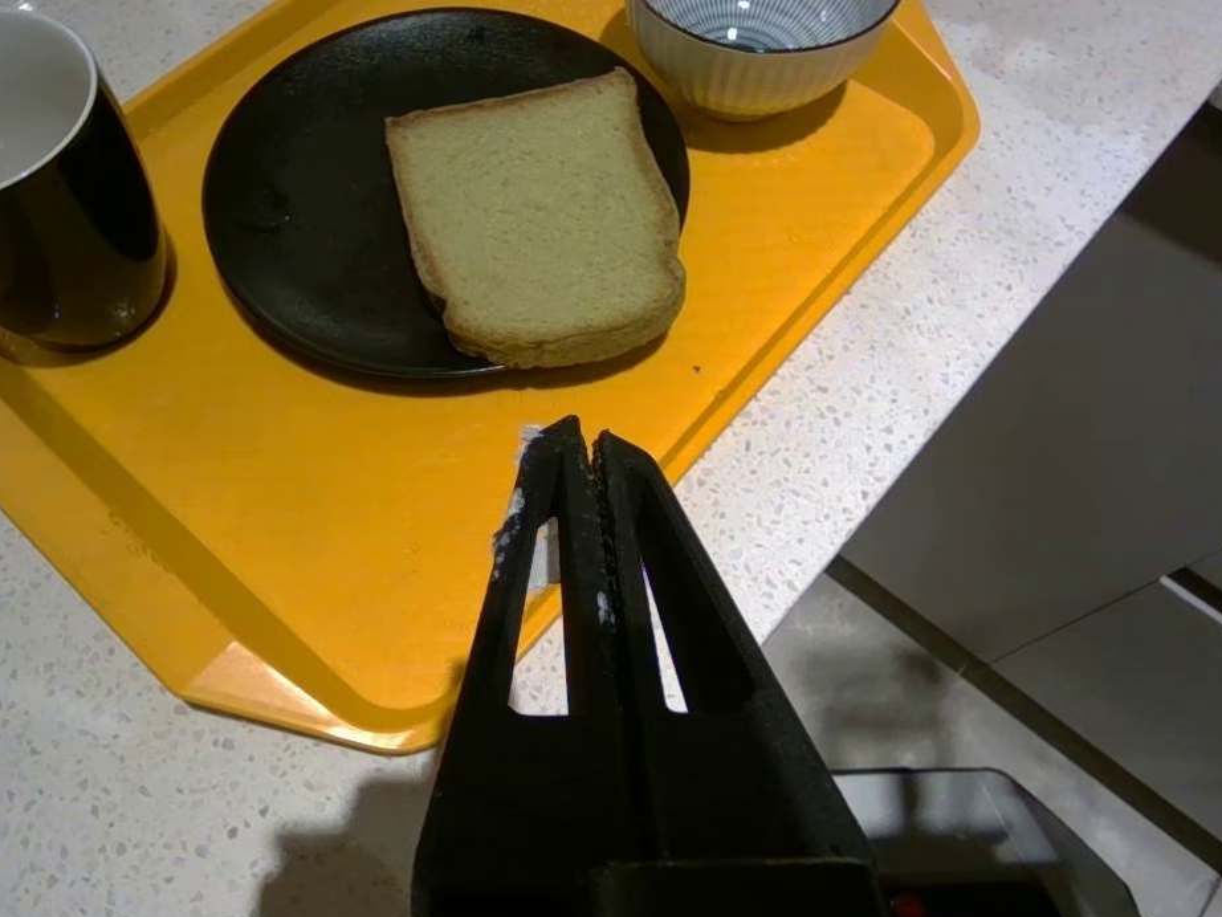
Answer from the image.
**Question:** Find the bread in the camera frame (x right, y down, z forward) and report its coordinates in mm.
**Answer:** [13, -108, 348]

